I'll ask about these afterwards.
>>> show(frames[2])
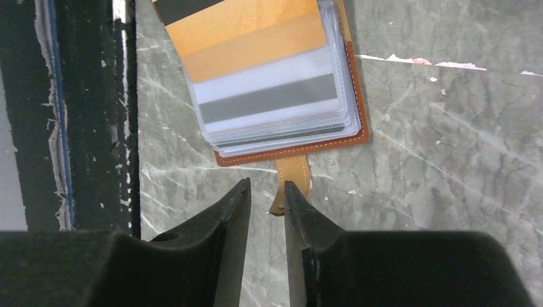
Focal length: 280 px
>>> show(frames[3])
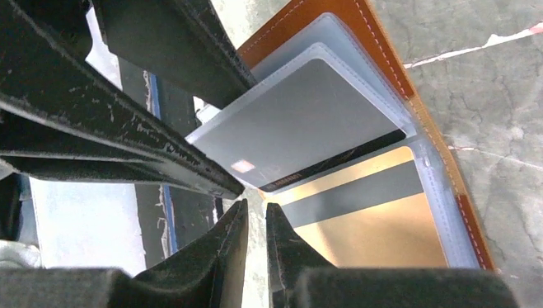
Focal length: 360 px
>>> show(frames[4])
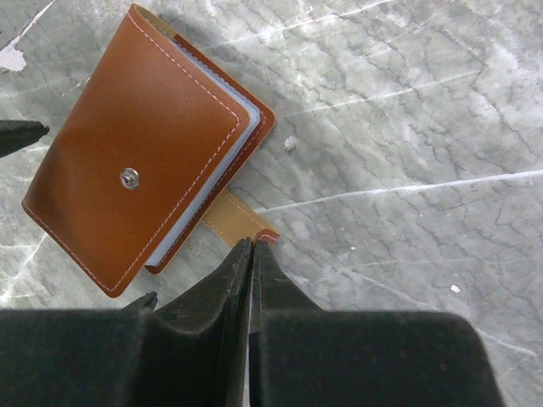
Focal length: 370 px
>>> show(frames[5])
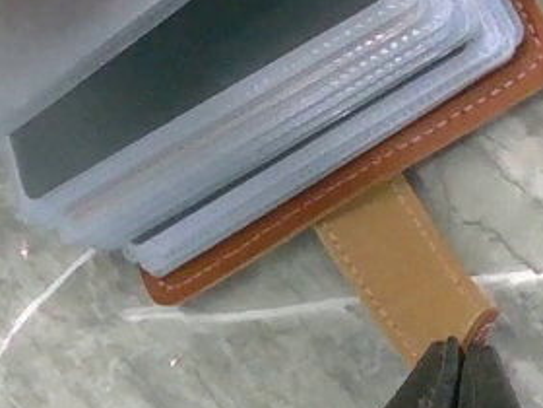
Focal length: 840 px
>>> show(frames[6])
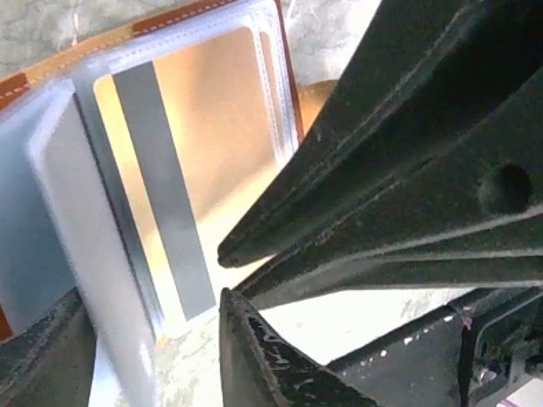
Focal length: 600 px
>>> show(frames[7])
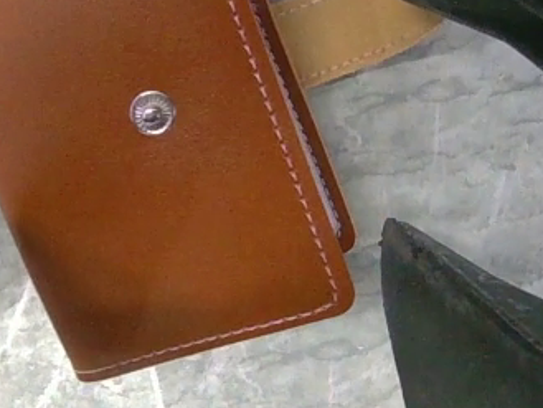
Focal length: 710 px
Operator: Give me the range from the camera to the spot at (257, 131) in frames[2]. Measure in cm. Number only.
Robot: 16.9
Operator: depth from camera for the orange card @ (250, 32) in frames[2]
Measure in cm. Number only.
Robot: 14.6
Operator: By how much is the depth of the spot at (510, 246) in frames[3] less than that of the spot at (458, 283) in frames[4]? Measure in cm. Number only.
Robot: 3.5
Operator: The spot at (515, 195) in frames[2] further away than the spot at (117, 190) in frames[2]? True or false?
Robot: False
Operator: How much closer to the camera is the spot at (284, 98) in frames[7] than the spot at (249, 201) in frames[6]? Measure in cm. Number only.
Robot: 6.1
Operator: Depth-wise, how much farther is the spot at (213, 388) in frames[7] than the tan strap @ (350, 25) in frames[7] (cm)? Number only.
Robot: 2.7
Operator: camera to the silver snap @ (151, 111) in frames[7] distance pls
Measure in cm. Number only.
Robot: 13.9
